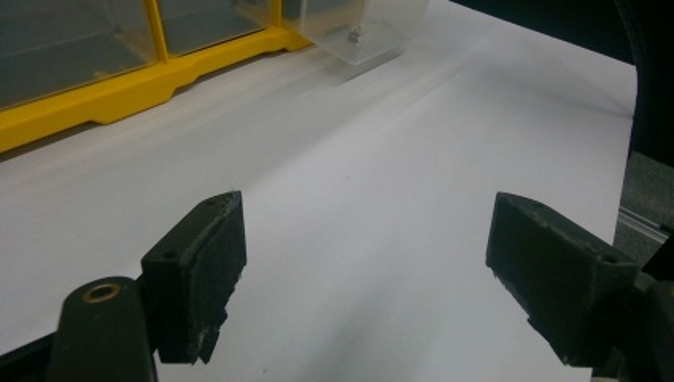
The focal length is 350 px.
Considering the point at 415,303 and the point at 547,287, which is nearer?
the point at 547,287

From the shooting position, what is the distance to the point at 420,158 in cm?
27.6

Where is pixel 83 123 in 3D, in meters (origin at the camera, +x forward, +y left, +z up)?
(0.249, 0.185, 0.049)

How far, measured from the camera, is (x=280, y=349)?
6.54 inches

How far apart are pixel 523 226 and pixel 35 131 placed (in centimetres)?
27.6

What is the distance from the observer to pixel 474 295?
200mm

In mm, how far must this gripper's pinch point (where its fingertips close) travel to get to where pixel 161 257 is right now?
65

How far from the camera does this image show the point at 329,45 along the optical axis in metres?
0.323

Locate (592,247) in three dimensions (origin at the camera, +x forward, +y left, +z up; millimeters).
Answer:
(72, -53, -12)

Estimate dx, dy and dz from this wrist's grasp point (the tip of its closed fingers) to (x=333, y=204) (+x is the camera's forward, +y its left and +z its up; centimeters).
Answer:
(11.8, 1.2, -0.1)

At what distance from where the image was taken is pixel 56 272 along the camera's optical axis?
175 millimetres

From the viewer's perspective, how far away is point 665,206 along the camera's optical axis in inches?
48.37

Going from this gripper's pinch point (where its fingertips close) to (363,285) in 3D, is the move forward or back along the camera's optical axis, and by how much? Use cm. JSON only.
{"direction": "forward", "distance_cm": 8.1}

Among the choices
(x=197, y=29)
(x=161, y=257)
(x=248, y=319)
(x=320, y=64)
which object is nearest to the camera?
(x=161, y=257)

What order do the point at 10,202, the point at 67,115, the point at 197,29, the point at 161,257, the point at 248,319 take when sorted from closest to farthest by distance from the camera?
the point at 161,257
the point at 248,319
the point at 10,202
the point at 67,115
the point at 197,29

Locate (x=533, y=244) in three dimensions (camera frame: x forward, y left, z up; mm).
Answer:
(84, -48, -13)

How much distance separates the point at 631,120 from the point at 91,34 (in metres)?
0.502

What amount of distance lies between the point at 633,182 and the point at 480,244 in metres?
1.468

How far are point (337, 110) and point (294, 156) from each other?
0.072 metres

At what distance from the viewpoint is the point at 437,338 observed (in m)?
0.181

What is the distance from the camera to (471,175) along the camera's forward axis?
0.888ft

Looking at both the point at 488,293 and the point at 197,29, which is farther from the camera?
the point at 197,29

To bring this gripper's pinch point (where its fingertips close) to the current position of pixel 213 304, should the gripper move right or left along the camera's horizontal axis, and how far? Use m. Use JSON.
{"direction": "left", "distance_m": 0.037}

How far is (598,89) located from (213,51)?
0.431 meters

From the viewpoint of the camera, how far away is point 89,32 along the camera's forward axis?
22.8cm

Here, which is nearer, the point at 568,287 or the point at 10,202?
the point at 568,287

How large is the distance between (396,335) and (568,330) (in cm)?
11.5
